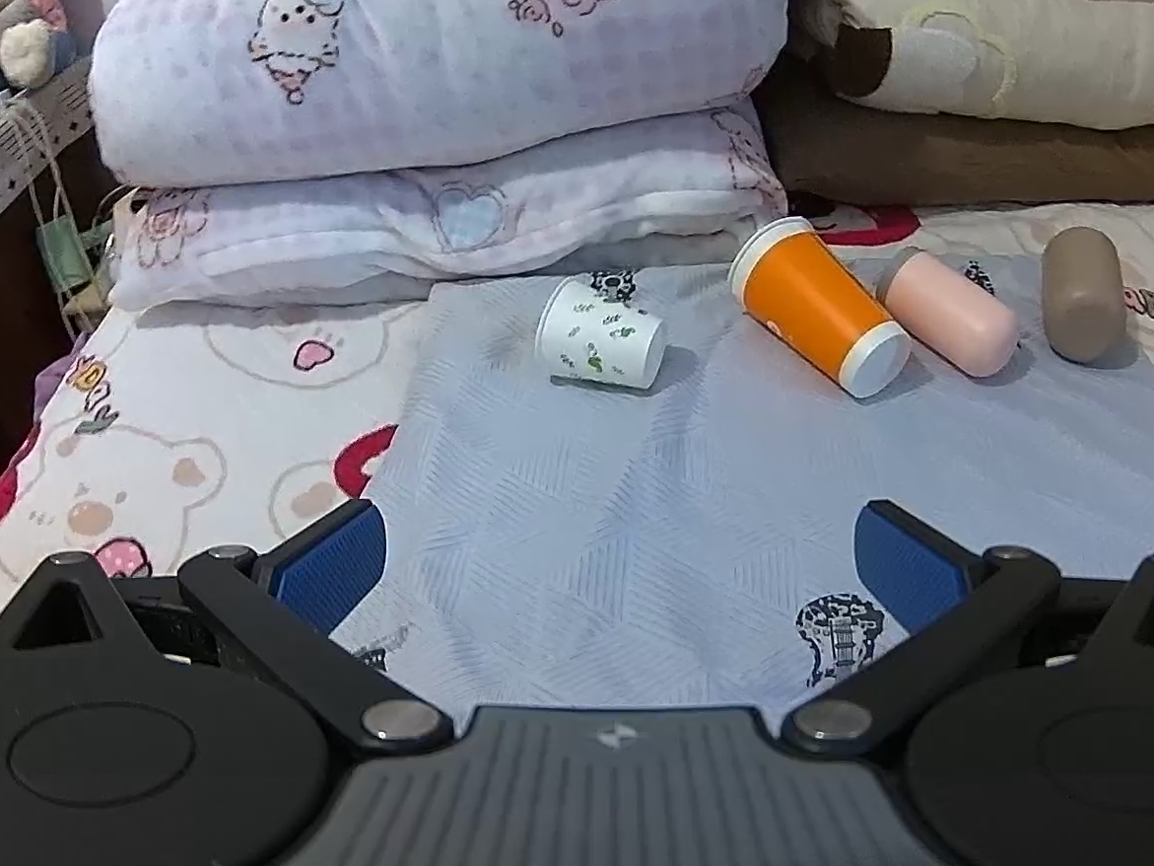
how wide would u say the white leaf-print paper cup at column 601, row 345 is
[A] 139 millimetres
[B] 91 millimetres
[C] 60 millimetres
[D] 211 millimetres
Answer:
[C] 60 millimetres
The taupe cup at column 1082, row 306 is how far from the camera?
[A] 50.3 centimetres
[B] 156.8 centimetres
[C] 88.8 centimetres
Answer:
[A] 50.3 centimetres
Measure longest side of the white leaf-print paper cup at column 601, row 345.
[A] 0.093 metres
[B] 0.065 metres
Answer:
[A] 0.093 metres
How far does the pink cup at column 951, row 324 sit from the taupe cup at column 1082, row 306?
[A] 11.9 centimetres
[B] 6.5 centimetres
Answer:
[A] 11.9 centimetres
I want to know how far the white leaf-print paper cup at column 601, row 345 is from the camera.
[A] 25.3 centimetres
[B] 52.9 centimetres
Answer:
[B] 52.9 centimetres
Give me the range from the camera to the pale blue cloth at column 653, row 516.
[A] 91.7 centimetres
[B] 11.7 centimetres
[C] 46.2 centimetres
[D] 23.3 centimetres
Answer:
[C] 46.2 centimetres
